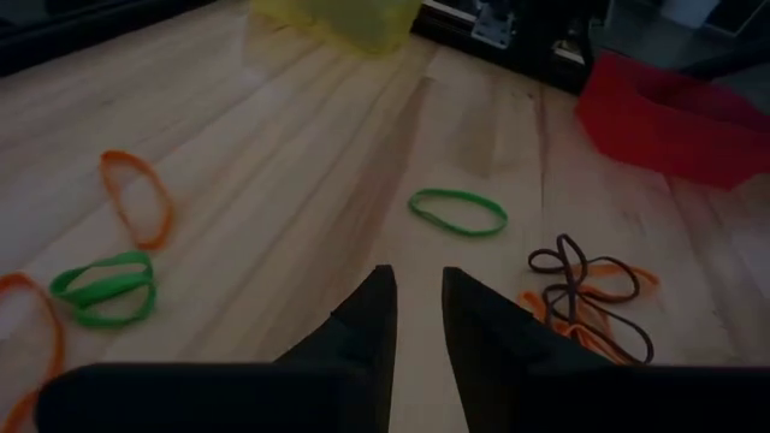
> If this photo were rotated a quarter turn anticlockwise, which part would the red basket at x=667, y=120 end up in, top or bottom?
Top
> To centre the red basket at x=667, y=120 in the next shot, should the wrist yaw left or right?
Right
